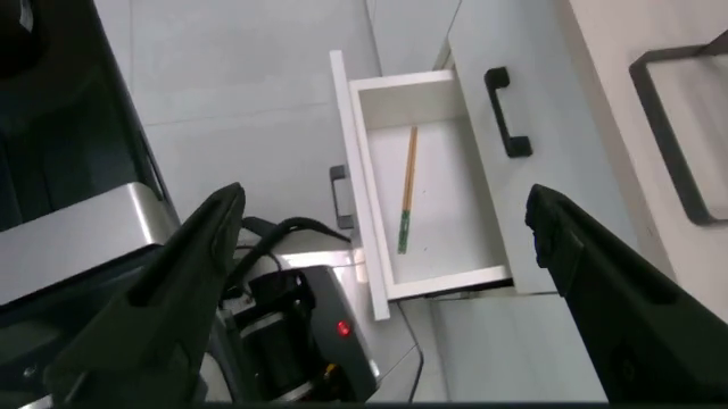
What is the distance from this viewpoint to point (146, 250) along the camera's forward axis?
244 mm

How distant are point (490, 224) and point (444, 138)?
175 mm

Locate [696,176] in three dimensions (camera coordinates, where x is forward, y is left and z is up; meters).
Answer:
(0.226, -0.208, 0.018)

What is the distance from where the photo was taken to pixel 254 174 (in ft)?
3.353

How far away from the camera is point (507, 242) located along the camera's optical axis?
1.449 ft

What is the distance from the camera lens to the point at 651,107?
0.773 feet

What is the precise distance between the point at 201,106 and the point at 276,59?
0.262 m

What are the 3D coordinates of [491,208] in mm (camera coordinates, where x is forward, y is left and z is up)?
(641, -227, -6)

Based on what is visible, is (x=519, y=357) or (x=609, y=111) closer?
(x=609, y=111)

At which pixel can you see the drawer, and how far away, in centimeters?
[456,227], 63.3 centimeters

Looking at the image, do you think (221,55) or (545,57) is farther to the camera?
(221,55)

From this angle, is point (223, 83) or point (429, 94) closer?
point (429, 94)

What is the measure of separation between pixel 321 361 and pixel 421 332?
0.285 m

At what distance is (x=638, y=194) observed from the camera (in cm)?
22.9

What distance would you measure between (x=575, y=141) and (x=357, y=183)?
25.2 cm

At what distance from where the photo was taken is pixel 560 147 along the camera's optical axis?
1.049ft

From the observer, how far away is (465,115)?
2.222ft

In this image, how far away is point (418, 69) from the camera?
2.265 ft
